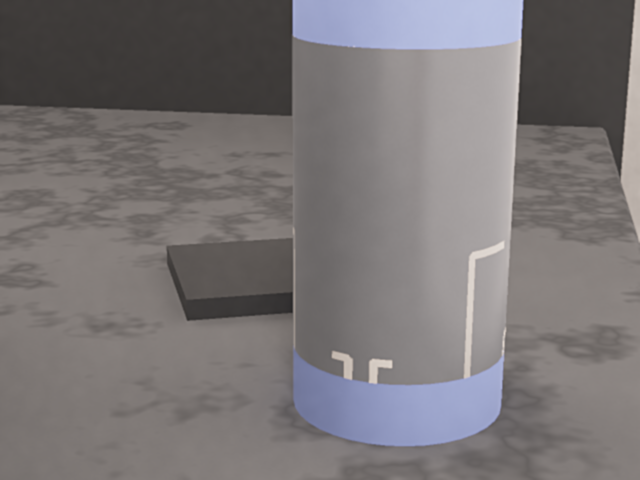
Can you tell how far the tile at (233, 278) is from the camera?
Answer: 35.6 centimeters
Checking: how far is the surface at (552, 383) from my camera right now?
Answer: 29.7 centimeters
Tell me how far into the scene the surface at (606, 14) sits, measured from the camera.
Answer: 60.8 centimeters
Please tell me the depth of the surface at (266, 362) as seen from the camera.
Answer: 30.9 centimeters
